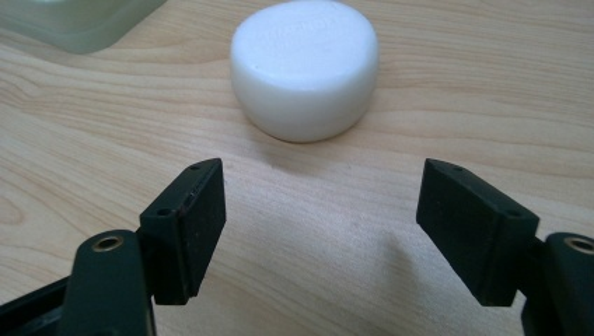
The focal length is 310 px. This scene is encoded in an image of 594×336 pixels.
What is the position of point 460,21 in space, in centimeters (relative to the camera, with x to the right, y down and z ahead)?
(10.2, -9.1, 18.7)

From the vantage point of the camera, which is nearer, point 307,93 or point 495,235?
point 495,235

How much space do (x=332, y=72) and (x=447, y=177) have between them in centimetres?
5.8

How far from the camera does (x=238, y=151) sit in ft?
0.47

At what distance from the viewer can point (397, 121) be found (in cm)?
14.8

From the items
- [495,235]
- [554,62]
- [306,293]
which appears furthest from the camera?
[554,62]

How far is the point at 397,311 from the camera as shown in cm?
10.5

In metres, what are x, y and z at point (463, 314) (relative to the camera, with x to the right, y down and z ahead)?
(0.057, 0.050, 0.103)

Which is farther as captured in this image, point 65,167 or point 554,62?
point 554,62

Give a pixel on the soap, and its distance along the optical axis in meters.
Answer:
(304,66), 0.117 meters

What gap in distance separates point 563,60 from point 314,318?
188 millimetres

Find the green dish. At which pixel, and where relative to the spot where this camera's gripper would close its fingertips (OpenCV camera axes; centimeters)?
[77, 21], offset (-13.4, -9.3, 6.1)

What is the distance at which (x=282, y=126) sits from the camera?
0.424 feet

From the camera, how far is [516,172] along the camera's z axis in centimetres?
13.1

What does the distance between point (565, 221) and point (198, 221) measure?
0.451ft

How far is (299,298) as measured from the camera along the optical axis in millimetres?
108

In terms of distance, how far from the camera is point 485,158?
0.14 meters

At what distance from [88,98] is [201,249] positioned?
5.51 inches

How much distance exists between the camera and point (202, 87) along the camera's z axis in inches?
6.54
